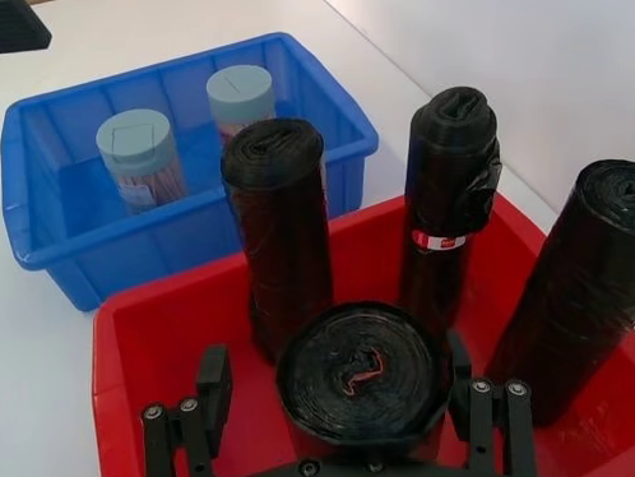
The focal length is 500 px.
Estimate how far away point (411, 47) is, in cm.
49.8
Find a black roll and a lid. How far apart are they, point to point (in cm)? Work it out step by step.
Black roll: at (269, 167), depth: about 19.6 cm
Lid: at (241, 95), depth: about 36.6 cm
Difference across the image: about 7.3 cm
Depth difference = 36.6 - 19.6 = 17.0 cm
Distance = sqrt(difference across the image^2 + depth difference^2) = sqrt(7.3^2 + 17.0^2) = 18.5 cm
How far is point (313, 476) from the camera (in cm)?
10.9
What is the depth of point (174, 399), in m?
0.290
